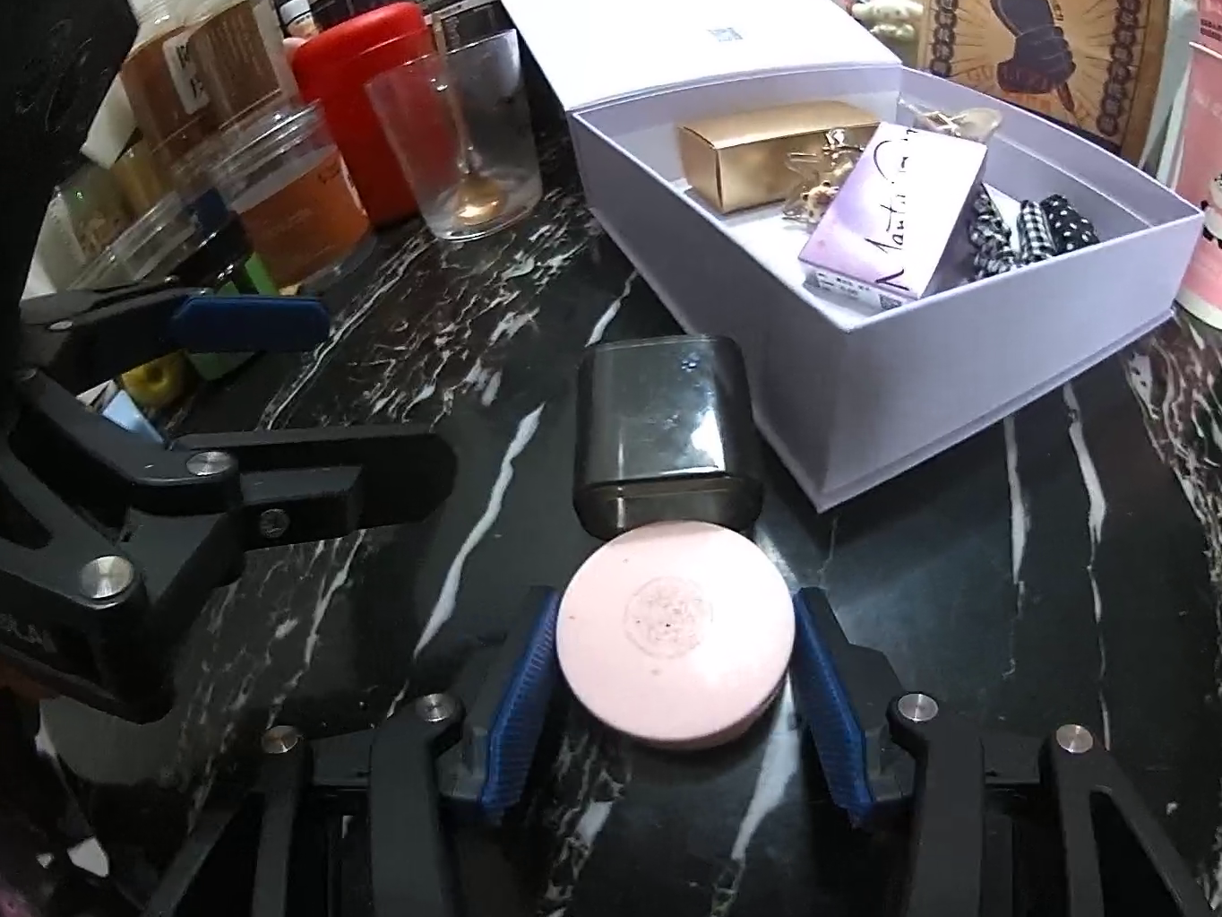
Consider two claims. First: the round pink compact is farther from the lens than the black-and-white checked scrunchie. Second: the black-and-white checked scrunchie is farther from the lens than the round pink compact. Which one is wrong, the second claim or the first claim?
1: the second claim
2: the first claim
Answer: 2
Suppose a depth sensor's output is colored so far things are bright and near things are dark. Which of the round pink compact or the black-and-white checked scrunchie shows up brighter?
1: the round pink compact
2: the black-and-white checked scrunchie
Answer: 2
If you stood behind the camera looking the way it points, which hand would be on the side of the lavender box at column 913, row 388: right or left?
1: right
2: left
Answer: 1
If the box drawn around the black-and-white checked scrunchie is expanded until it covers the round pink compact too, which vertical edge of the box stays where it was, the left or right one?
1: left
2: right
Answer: 2
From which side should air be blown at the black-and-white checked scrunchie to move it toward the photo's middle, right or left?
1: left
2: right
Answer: 2
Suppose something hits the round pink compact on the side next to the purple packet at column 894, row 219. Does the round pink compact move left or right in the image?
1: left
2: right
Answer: 1
